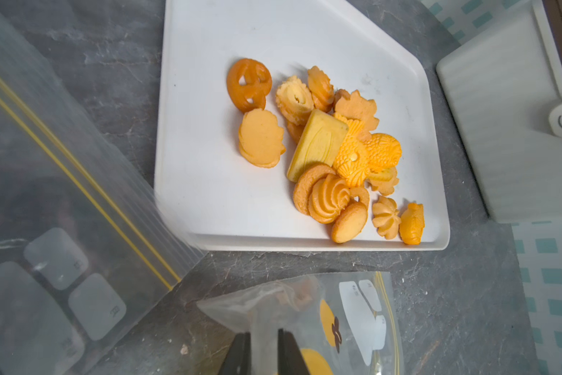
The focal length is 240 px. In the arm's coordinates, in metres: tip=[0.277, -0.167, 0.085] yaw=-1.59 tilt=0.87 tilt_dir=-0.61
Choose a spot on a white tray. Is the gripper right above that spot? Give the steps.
White tray: at (231, 200)
Spot straight below the gripper: (200, 317)
Offset right in the picture ≈ 0.017 m
Offset up in the picture ≈ 0.073 m
Picture right, in the arm's axes = (cos(yaw), sin(yaw)) = (cos(-1.59), sin(-1.59)) = (-0.019, -1.000)
Picture up, in the arm's axes = (-sin(yaw), cos(yaw)) = (1.000, -0.019)
Move = offset right · picture right + offset up · picture up = 0.017 · (-0.019, -1.000) + 0.073 · (1.000, -0.019) = (0.073, -0.018) m
Goal = tip + move = (0.277, -0.167) + (0.073, -0.018) = (0.350, -0.185) m
Length of the move = √(0.073² + (-0.018)²) = 0.075 m
Lined up (within 0.02 m)? 0.075 ≥ 0.02, so no
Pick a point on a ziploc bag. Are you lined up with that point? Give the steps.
Ziploc bag: at (334, 310)
Spot straight below the gripper: (200, 317)
Offset right in the picture ≈ 0.117 m
Offset up in the picture ≈ -0.004 m
Picture right, in the arm's axes = (cos(yaw), sin(yaw)) = (cos(-1.59), sin(-1.59)) = (-0.019, -1.000)
Picture up, in the arm's axes = (-sin(yaw), cos(yaw)) = (1.000, -0.019)
Move = offset right · picture right + offset up · picture up = 0.117 · (-0.019, -1.000) + (-0.004) · (1.000, -0.019) = (-0.006, -0.117) m
Goal = tip + move = (0.277, -0.167) + (-0.006, -0.117) = (0.271, -0.284) m
Length of the move = √((-0.006)² + (-0.117)²) = 0.117 m
Lined up (within 0.02 m)? 0.117 ≥ 0.02, so no
